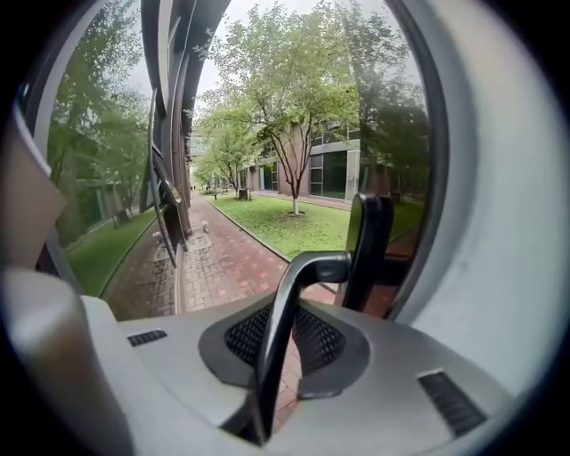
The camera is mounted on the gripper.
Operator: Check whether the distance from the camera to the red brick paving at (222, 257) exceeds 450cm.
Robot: no
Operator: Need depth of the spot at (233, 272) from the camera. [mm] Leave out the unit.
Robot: 1802
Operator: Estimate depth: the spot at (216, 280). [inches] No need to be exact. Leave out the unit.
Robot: 63
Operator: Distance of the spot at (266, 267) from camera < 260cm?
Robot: yes
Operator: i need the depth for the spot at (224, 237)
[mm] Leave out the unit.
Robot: 2919
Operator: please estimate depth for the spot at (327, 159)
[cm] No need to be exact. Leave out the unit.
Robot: 652
